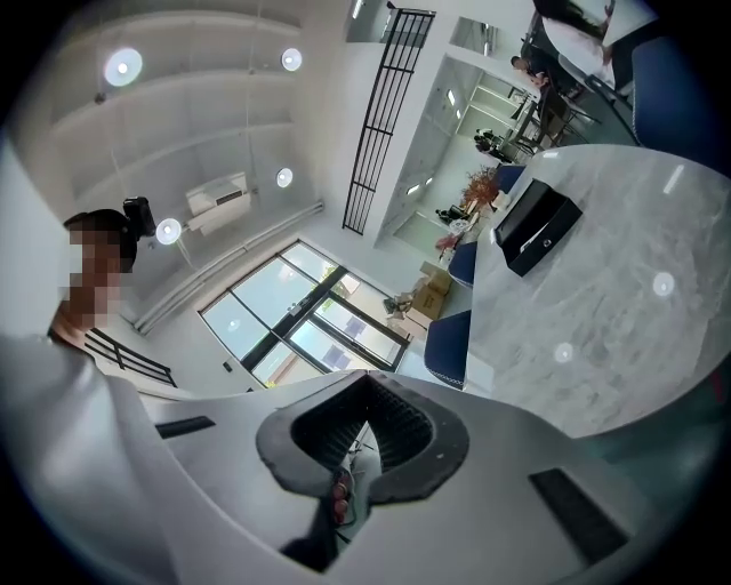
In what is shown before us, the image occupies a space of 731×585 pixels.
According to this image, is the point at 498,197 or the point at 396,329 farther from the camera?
the point at 396,329

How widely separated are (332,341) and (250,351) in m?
1.823

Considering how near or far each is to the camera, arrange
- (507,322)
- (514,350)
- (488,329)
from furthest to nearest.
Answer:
(488,329), (507,322), (514,350)

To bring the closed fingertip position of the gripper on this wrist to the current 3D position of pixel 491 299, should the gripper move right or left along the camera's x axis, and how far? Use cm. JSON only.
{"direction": "right", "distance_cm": 41.6}

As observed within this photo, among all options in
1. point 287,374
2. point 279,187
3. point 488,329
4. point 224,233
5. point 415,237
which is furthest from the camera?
point 415,237

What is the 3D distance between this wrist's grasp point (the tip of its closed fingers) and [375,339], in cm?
402.4

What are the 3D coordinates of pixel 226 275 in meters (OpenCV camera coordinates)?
(-3.556, -0.295, 3.673)

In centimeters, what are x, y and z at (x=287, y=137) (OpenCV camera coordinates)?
(-214.5, -406.2, 353.5)

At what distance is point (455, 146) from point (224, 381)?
839.9 centimetres

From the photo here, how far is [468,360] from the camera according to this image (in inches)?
17.01

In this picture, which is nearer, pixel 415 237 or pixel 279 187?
pixel 279 187

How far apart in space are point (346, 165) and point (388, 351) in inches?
193.36

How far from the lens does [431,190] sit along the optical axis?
213.47 inches

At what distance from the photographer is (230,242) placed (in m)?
3.817

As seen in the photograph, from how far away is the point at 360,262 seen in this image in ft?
15.977

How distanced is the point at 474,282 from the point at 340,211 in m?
5.338

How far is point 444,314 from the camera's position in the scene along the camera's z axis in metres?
3.020

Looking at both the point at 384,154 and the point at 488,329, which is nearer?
the point at 488,329

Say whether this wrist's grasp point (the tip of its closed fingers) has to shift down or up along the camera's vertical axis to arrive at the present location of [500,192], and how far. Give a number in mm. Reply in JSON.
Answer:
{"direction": "up", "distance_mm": 548}

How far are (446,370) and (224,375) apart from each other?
3945 mm

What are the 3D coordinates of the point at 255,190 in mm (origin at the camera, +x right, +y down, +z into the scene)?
(-3010, -2637, 3820)

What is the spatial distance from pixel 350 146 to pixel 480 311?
487.1 centimetres

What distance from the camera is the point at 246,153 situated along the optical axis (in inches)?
117.92

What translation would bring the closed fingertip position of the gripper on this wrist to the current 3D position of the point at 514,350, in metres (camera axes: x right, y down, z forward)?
(0.320, 0.080, 0.179)

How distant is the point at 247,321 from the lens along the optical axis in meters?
3.466

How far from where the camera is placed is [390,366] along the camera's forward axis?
3659 millimetres

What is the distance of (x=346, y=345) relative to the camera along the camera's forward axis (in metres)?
3.746
